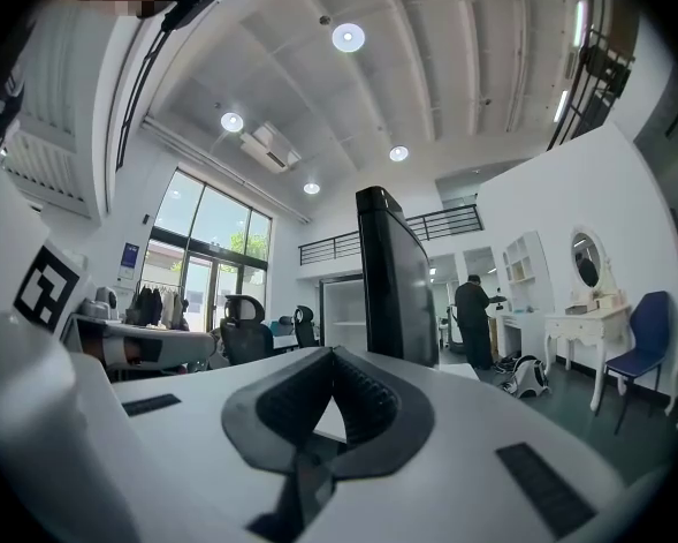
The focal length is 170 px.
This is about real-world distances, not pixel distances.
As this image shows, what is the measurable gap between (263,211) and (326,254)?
263.0cm

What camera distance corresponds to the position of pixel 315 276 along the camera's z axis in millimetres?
6074

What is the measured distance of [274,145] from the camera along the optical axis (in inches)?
141.40

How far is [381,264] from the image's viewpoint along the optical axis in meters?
0.149

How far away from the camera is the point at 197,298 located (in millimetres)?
3520

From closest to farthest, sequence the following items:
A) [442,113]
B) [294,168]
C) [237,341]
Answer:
1. [237,341]
2. [442,113]
3. [294,168]

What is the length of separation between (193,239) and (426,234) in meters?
6.106

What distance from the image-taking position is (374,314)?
0.145 metres

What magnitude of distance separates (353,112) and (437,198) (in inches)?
132.76

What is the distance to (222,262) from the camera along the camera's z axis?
4260 millimetres

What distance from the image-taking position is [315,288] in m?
6.895

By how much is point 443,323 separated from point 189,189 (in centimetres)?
792.9

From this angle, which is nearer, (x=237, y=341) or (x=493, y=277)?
(x=237, y=341)

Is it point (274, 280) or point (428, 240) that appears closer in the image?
point (428, 240)

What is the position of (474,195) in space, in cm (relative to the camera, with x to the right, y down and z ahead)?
(400.4, -218.2, 409.7)

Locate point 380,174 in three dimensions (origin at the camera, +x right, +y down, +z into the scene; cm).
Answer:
(141.1, -324.9, 530.1)

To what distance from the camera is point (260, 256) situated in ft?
17.504
